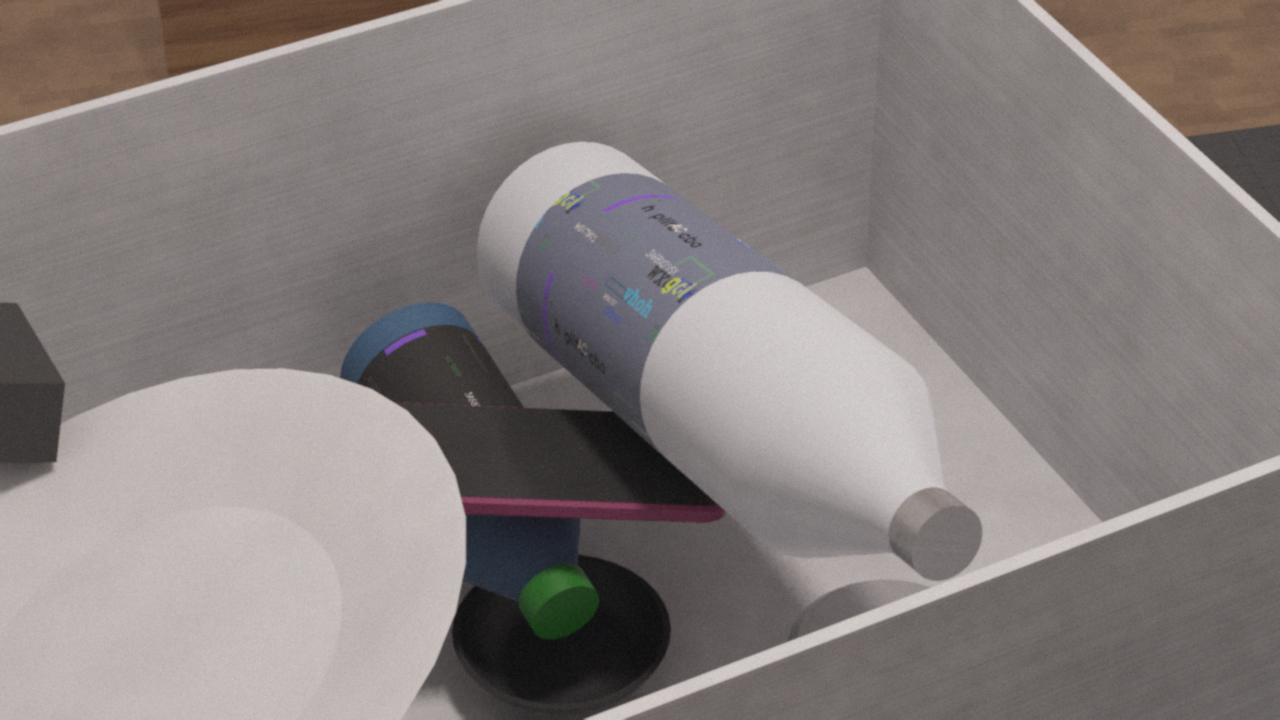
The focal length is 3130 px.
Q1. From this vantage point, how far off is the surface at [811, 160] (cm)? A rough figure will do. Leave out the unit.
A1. 146

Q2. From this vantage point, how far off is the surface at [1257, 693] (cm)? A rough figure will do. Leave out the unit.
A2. 116

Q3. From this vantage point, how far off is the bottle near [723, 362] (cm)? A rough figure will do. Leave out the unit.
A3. 119

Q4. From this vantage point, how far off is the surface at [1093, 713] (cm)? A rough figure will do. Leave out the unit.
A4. 112

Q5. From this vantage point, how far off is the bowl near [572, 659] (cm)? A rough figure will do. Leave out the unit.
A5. 131

